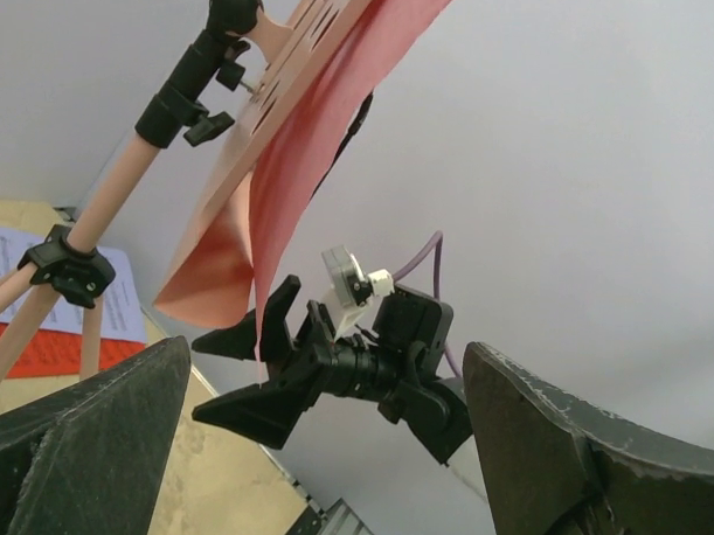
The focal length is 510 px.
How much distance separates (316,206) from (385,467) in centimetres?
43.0

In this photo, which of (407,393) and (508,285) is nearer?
(407,393)

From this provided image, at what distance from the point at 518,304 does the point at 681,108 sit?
1.047 ft

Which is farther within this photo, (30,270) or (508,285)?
(508,285)

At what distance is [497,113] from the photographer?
2.313 feet

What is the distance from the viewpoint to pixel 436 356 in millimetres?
490

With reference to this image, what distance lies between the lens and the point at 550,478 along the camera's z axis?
86mm

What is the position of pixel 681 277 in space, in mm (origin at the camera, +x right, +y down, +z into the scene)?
(414, 13, 644)

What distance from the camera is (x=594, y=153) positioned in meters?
0.67

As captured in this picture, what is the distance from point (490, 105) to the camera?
0.71m

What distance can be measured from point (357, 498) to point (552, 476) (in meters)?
0.81

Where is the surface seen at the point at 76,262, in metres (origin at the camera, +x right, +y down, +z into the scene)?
(-0.197, -0.004, 0.349)

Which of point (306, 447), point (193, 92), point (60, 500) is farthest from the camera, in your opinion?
point (306, 447)

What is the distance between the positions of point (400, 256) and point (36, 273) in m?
0.52

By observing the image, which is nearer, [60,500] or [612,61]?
[60,500]

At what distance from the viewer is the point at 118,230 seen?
94.0 cm

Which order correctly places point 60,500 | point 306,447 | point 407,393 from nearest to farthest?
1. point 60,500
2. point 407,393
3. point 306,447

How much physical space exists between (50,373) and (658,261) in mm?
792

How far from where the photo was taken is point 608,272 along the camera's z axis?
672 millimetres

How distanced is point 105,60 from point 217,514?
692 millimetres

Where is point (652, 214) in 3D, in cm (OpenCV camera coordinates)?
(38.0, -6.8, 65.0)

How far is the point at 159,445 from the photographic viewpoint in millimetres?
125

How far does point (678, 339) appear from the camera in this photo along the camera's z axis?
0.65 meters
